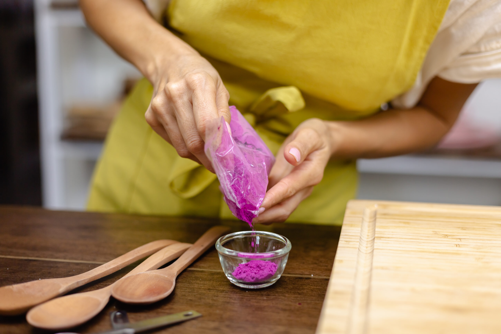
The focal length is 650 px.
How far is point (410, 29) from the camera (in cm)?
72.7
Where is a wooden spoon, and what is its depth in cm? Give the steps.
Pixel: (94, 298)
Endpoints: (33, 325), (190, 244)
Apparent span = √((190 - 33)² + (325 - 244)²) = 177 px
Real span ≈ 14.9 cm
Depth = focal length × real span / apparent span = 650 × 14.9 / 177 = 54.7 cm
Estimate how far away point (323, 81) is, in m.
0.773
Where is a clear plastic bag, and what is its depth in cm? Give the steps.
Pixel: (239, 164)
Endpoints: (229, 107), (250, 224)
Apparent span = √((250 - 229)² + (224 - 107)²) = 119 px
Real span ≈ 11.8 cm
Depth = focal length × real span / apparent span = 650 × 11.8 / 119 = 64.5 cm
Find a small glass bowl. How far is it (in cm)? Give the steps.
Pixel: (253, 253)
Endpoints: (219, 256), (288, 257)
Apparent span = √((288 - 219)² + (257 - 256)²) = 69 px
Real span ≈ 6.5 cm
Depth = focal length × real span / apparent span = 650 × 6.5 / 69 = 61.2 cm
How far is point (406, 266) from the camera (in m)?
0.581
